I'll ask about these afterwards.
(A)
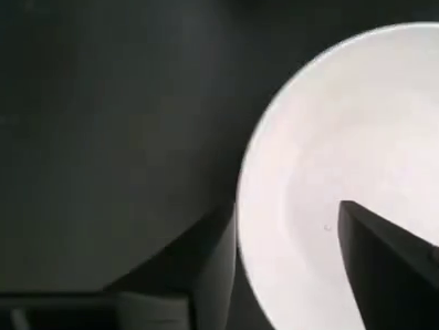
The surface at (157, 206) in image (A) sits 27 cm from the camera.
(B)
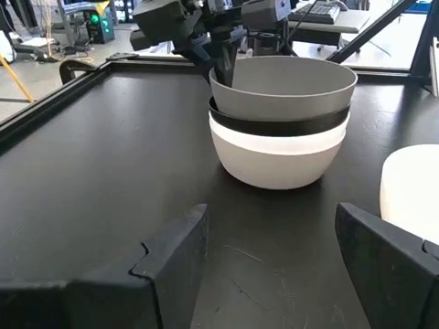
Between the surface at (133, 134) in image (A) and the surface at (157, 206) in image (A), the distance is 6 cm.
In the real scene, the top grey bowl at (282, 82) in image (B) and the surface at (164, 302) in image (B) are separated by 37 cm, point to point.
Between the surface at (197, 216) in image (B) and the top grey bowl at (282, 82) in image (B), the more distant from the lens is the top grey bowl at (282, 82) in image (B).
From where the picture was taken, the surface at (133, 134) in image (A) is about 27 cm away.
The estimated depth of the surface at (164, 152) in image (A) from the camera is 27 cm.
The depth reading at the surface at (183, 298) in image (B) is 8 cm.
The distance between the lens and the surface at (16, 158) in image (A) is 27 cm.
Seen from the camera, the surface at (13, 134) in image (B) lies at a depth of 46 cm.
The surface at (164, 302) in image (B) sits 7 cm from the camera.
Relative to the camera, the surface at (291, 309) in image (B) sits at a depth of 22 cm.
